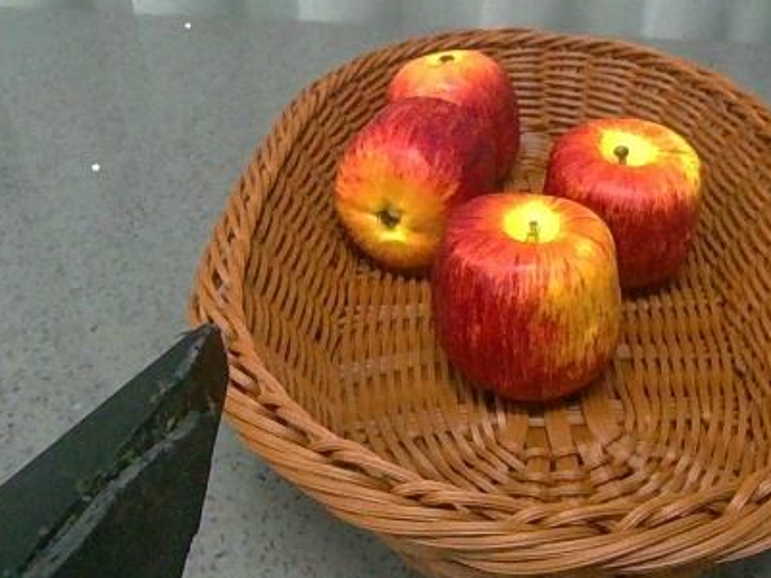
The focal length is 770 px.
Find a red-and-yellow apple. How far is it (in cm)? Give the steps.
Pixel: (422, 156)
Edges: (357, 243), (464, 110)
Size in pixels = √((464 − 357)² + (243 − 110)²) = 171 px
Physical size ≈ 7.3 cm
Depth = focal length × physical size ÷ size in pixels = 770 × 7.3 ÷ 171 = 32.9 cm
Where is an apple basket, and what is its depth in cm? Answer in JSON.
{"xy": [718, 438], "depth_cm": 26.1}
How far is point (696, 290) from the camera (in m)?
0.336
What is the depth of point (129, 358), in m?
0.305
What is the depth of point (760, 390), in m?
0.275
